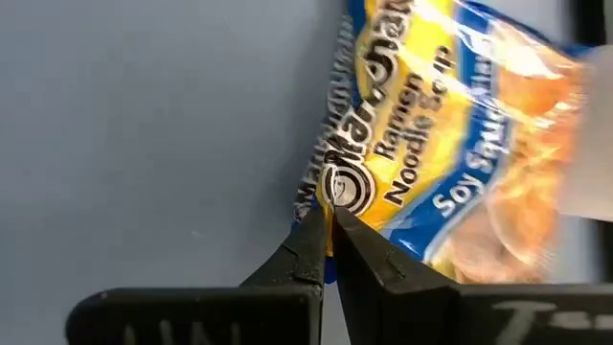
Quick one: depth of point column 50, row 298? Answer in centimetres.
~8.8 cm
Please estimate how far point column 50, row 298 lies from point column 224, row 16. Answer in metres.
~0.103 m
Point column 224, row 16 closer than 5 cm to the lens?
No
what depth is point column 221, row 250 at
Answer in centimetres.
~11.1 cm
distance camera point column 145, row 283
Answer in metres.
~0.097 m
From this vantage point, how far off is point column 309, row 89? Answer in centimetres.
~12.5 cm
